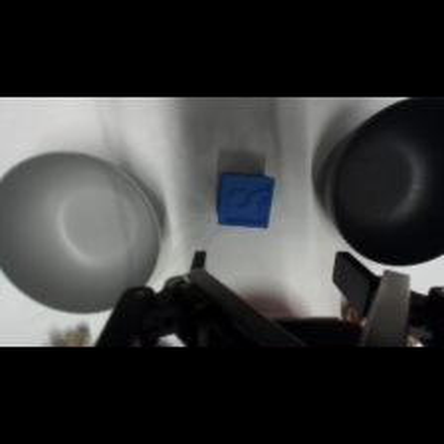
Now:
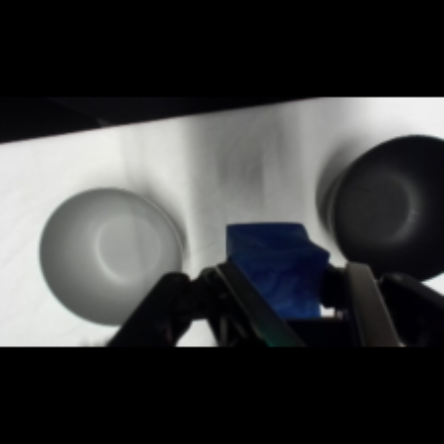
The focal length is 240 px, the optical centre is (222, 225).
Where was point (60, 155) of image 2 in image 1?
[10, 111]
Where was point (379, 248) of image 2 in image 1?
[377, 226]
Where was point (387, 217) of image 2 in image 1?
[388, 192]
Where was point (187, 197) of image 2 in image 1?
[166, 166]
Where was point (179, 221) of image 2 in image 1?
[157, 193]
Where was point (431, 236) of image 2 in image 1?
[433, 213]
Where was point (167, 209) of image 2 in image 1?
[143, 179]
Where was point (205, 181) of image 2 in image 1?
[187, 147]
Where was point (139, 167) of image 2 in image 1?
[109, 129]
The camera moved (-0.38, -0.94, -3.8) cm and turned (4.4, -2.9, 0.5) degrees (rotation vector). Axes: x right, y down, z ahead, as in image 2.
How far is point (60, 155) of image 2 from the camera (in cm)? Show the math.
In image 1: (10, 111)
Lens distortion: small
With the camera's turn undone = (10, 111) rotated by (-4.4, 2.9, -0.5) degrees = (36, 139)
Shift in x = 36 - 60 = -24 px
Pixels from centre = 36 - 222 = -186 px
Depth = (focal length · move right - pixels from centre · move ahead) / shift = (240 · (-0.38) - (-186) · (-3.8)) / (-24) = (-91.2 - 706.8) / (-24) = -798 / (-24) = 33.2 cm
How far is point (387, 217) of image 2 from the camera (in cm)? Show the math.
In image 1: (388, 192)
Lens distortion: small
With the camera's turn undone = (388, 192) rotated by (-4.4, 2.9, -0.5) degrees = (405, 208)
Shift in x = 405 - 387 = 18 px
Pixels from centre = 405 - 222 = 183 px
Depth = (focal length · move right - pixels from centre · move ahead) / shift = (240 · (-0.38) - 183 · (-3.8)) / 18 = (-91.2 - (-695.4)) / 18 = 604.2 / 18 = 33.6 cm
